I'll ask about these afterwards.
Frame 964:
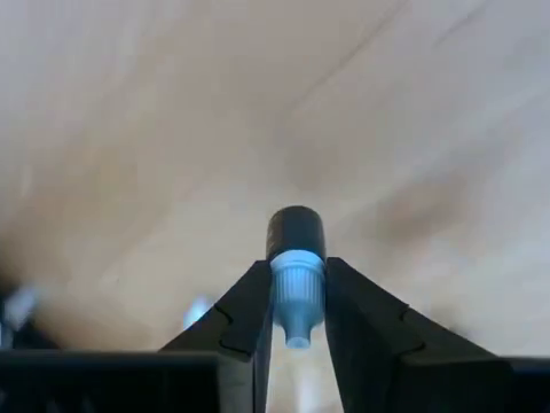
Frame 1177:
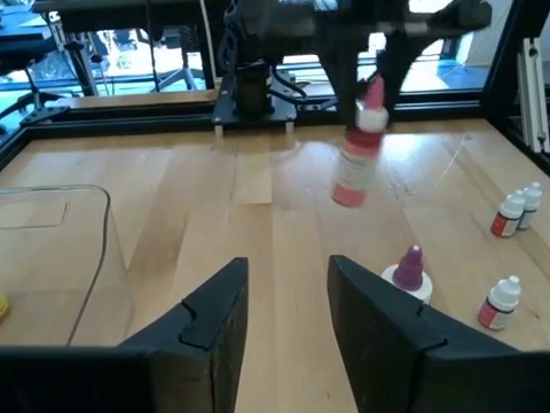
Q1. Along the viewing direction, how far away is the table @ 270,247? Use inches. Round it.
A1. 15 inches

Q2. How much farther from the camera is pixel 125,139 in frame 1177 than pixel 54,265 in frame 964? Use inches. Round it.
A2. 15 inches

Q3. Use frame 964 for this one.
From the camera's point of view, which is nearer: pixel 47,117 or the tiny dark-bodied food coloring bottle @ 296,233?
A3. The tiny dark-bodied food coloring bottle @ 296,233

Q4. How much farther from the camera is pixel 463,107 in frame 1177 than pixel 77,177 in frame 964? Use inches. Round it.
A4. 16 inches

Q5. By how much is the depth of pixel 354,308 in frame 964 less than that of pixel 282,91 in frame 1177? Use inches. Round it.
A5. 20 inches

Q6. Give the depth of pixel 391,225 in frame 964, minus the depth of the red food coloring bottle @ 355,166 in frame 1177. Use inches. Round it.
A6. -7 inches

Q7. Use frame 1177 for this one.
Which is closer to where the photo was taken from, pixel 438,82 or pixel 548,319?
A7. Pixel 548,319

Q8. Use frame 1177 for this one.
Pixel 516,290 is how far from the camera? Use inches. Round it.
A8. 11 inches

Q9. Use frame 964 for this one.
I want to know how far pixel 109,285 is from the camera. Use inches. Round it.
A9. 8 inches

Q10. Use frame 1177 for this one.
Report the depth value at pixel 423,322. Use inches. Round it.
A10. 3 inches

